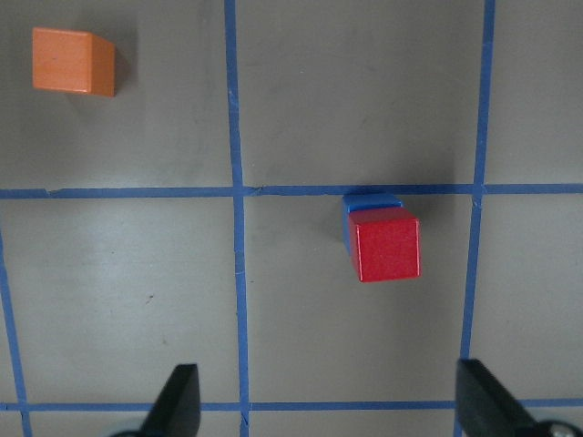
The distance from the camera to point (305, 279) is 43 cm.
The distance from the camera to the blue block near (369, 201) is 38 cm.
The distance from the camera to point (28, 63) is 39 cm.
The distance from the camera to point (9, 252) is 43 cm.
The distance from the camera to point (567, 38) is 39 cm.
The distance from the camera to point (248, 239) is 42 cm.
